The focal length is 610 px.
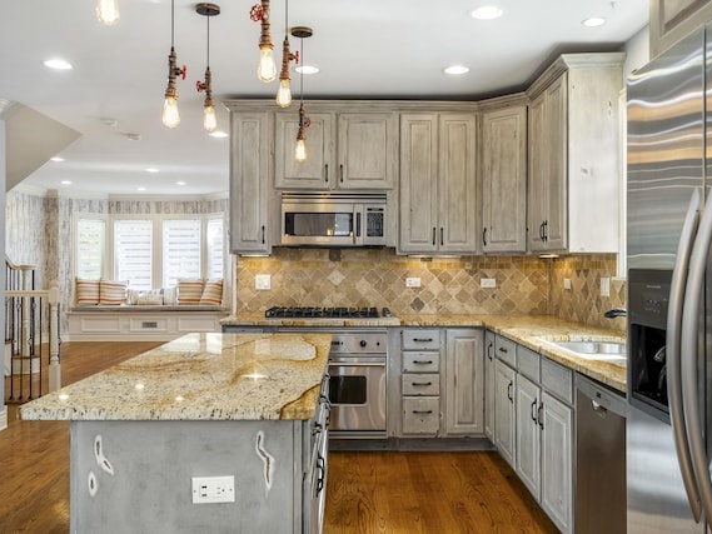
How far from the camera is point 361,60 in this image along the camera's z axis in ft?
12.3

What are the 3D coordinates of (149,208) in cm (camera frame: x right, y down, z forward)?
(-372, -106, 1096)

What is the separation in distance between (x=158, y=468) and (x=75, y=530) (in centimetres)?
30

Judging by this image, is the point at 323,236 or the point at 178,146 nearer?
the point at 323,236

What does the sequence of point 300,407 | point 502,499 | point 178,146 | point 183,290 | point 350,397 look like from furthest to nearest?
point 183,290
point 178,146
point 350,397
point 502,499
point 300,407

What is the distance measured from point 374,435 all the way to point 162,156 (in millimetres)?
4579

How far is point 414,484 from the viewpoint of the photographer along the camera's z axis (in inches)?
141

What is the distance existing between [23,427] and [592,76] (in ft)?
15.9

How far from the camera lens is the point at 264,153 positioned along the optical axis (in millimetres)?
4415

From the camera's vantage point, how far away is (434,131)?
447 cm

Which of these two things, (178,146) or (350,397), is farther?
(178,146)

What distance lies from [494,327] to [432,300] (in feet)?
3.30

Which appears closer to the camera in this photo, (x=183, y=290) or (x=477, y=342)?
(x=477, y=342)

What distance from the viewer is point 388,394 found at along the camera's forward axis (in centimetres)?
421

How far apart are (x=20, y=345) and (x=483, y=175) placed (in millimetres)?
5266

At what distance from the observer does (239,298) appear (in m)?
4.86

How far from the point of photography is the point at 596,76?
354 centimetres

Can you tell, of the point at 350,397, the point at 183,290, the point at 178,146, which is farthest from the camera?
the point at 183,290

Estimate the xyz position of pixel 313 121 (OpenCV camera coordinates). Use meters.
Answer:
(-0.31, -1.06, 4.42)

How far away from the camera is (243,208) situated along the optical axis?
4.42 meters

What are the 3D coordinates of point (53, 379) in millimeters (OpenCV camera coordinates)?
(-2910, 1082, 5846)

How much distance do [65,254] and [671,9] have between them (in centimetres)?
1023

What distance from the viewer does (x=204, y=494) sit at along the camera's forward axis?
173 centimetres
